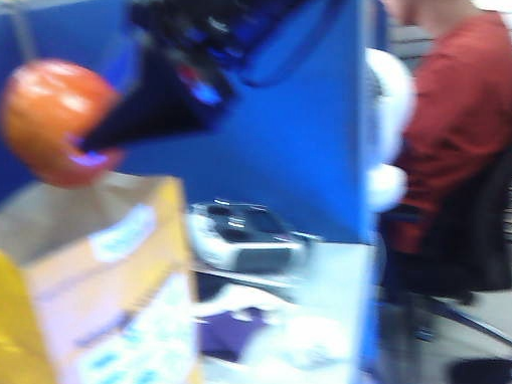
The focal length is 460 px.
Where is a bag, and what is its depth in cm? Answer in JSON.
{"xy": [94, 314], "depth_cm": 30.5}
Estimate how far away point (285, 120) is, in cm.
74.9
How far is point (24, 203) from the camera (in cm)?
36.3
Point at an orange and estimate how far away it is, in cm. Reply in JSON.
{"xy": [53, 117], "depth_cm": 26.9}
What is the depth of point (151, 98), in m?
0.25
